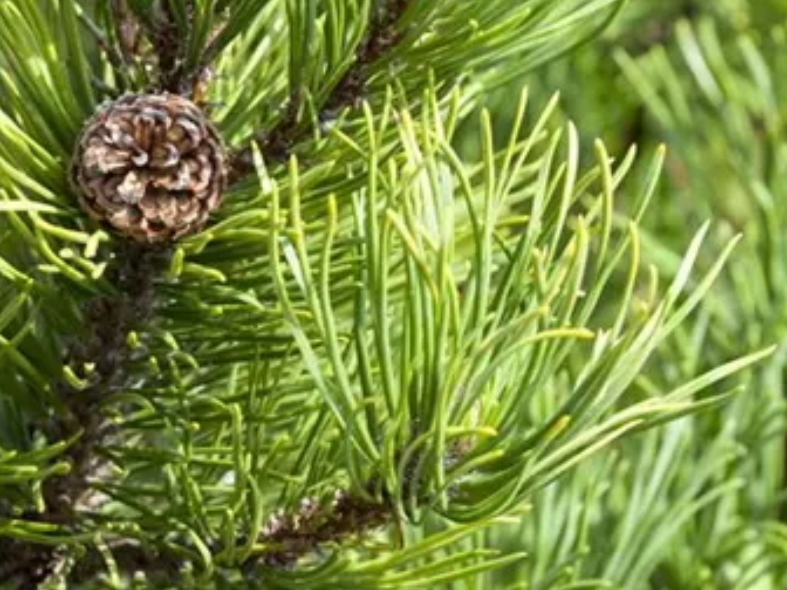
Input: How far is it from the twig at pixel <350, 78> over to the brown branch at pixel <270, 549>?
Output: 8.9 cm
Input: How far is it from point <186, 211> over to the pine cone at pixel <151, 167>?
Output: 1.1 cm
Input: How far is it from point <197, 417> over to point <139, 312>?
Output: 3.1 cm
